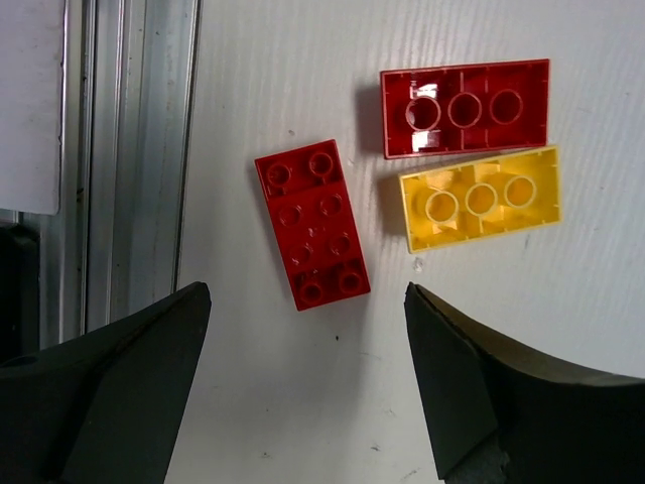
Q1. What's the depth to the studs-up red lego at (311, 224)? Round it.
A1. Approx. 16 cm

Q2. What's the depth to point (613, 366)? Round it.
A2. Approx. 20 cm

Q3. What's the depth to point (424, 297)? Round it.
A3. Approx. 13 cm

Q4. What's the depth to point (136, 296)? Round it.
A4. Approx. 18 cm

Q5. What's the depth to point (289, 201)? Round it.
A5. Approx. 15 cm

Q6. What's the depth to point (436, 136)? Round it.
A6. Approx. 15 cm

